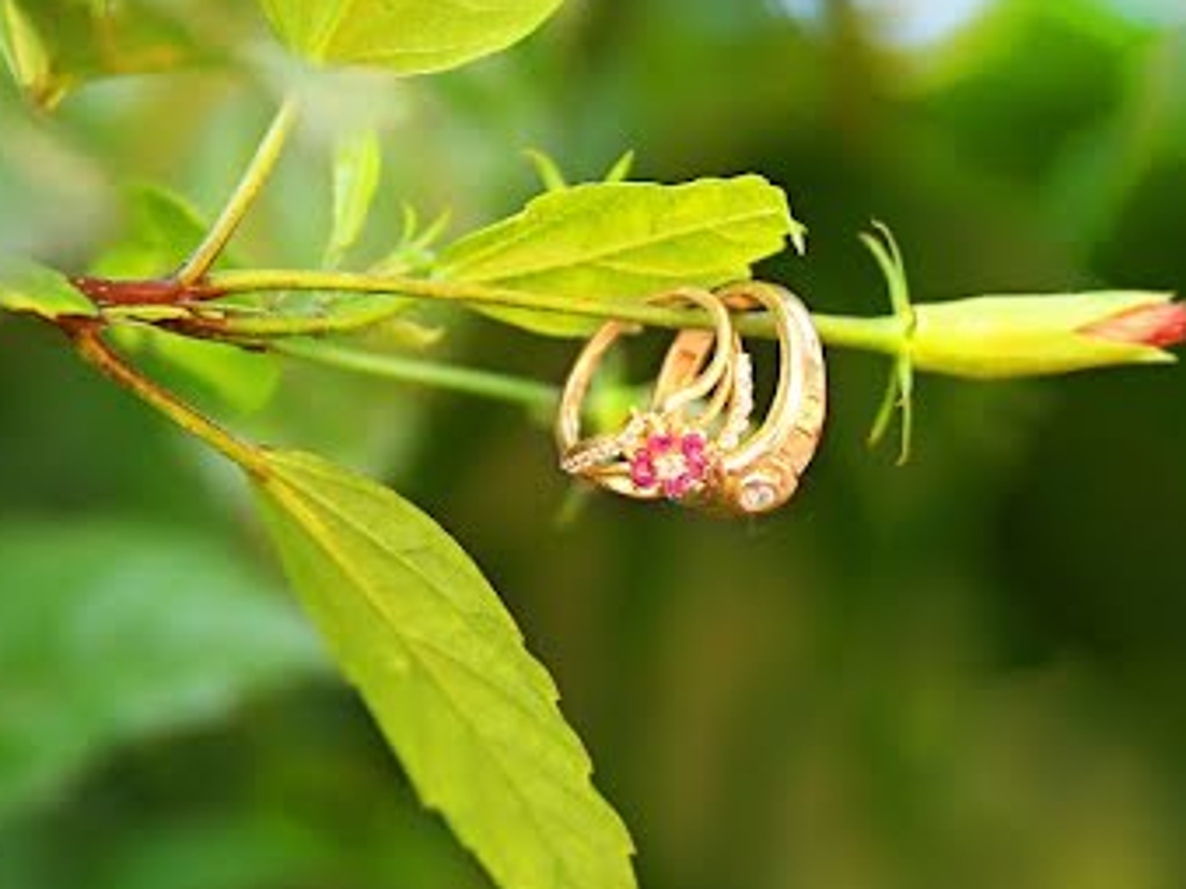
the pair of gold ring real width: 2.6 centimetres.
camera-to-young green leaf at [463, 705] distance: 35.0 centimetres.
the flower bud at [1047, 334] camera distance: 33.2 centimetres.
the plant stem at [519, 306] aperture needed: 0.2 centimetres.
